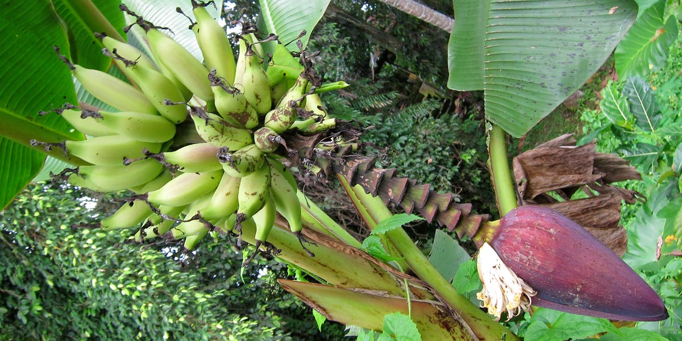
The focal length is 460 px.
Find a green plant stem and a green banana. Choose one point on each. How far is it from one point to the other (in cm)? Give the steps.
Green plant stem: pixel (501, 171), depth ≈ 81.0 cm
Green banana: pixel (108, 149), depth ≈ 54.8 cm
Difference across the image ≈ 56.0 cm
Depth difference = 81.0 - 54.8 = 26.2 cm
Straight-line distance = √(difference across the image² + depth difference²) = √(56.0² + 26.2²) = 61.8 cm
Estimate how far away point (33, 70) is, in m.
0.620
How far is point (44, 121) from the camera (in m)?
0.632
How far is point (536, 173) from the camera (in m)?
0.855
